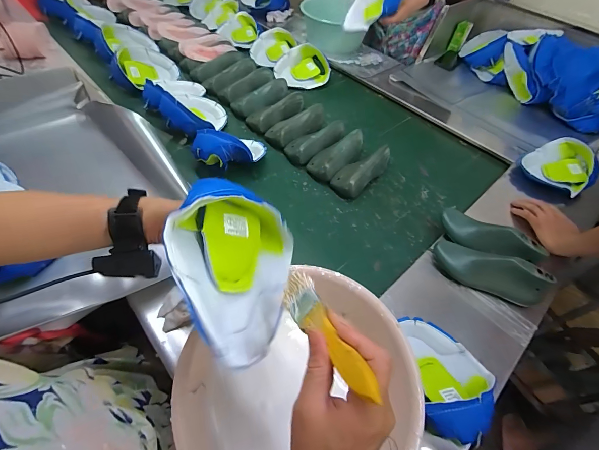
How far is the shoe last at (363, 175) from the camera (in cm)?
81.8
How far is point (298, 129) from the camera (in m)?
0.91
